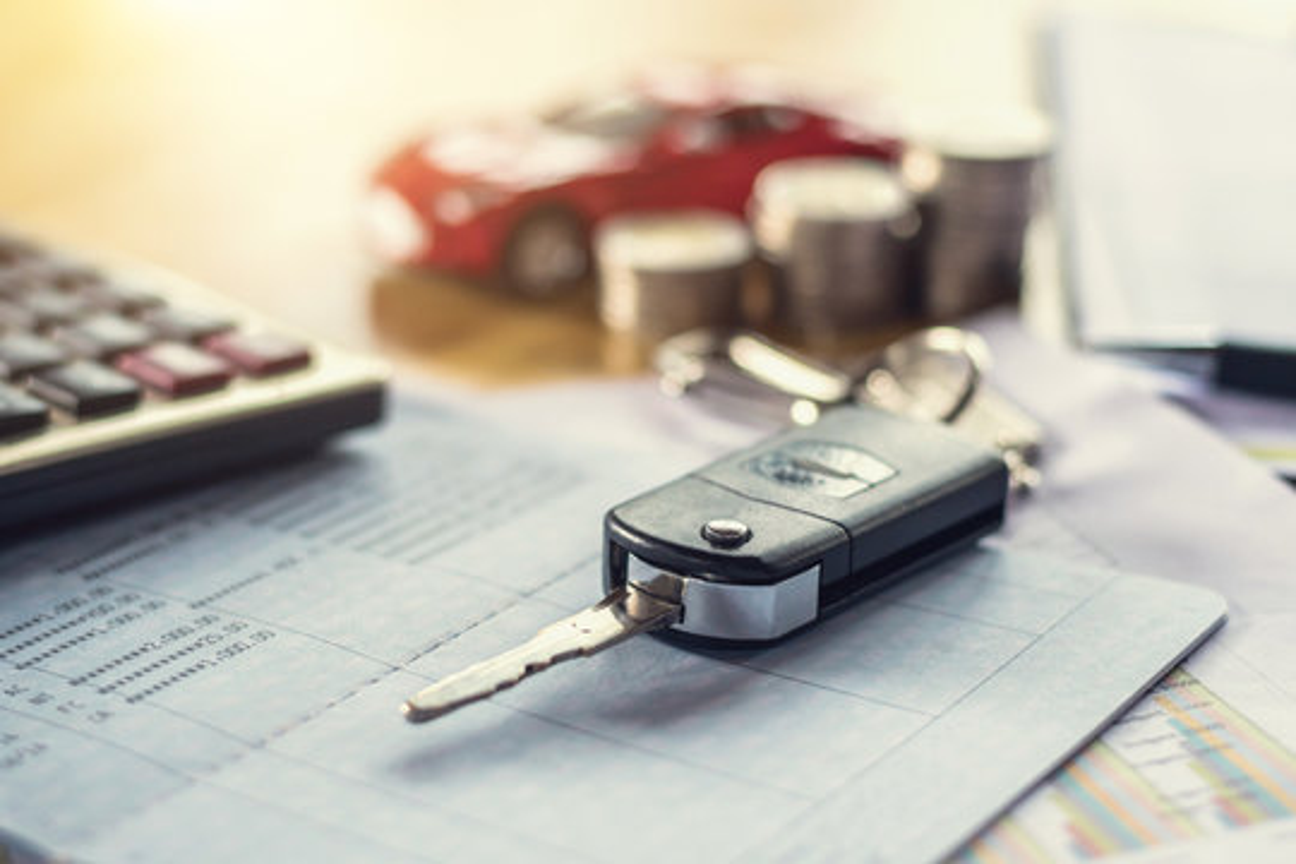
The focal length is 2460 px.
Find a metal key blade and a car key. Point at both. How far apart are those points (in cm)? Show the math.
Metal key blade: at (555, 646), depth: about 31.5 cm
Car key: at (764, 541), depth: about 32.2 cm
Offset across the image: about 3.0 cm
Depth offset = 32.2 - 31.5 = 0.7 cm
Straight-line distance = sqrt(offset across the image^2 + depth offset^2) = sqrt(3.0^2 + 0.7^2) = 3.1 cm
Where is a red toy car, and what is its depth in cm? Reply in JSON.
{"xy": [594, 174], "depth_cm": 50.3}
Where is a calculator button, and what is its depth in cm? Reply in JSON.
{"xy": [176, 370], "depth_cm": 37.6}
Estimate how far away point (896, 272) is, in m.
0.482
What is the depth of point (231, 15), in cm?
61.7
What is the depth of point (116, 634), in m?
0.330
